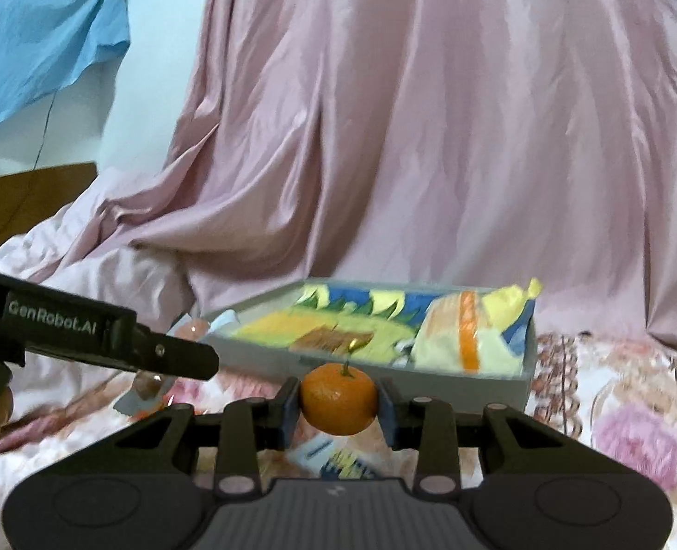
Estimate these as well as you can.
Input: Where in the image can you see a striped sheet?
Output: I can't spot any striped sheet.
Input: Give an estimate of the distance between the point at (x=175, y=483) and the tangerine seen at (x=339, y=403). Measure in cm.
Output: Around 7.8 centimeters
